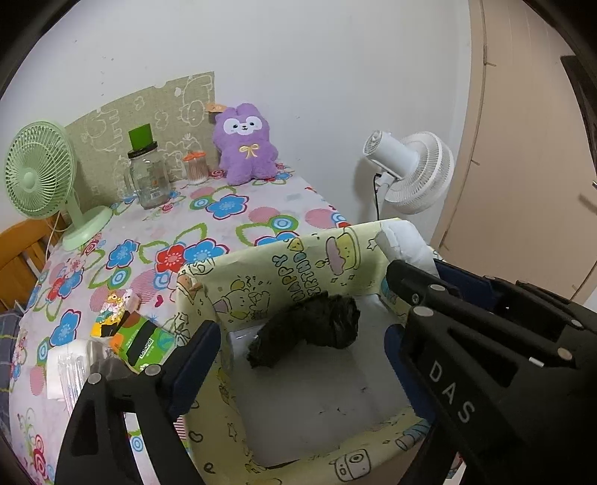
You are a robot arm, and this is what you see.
The vector from the black plastic bag @ (310, 328) to the yellow printed box @ (284, 276) has a length of 47 mm.
Looking at the yellow printed box @ (284, 276) and pixel (141, 263), the one further back is pixel (141, 263).
In the real scene, pixel (318, 84) and pixel (163, 388) are separated by 719 mm, point to point.
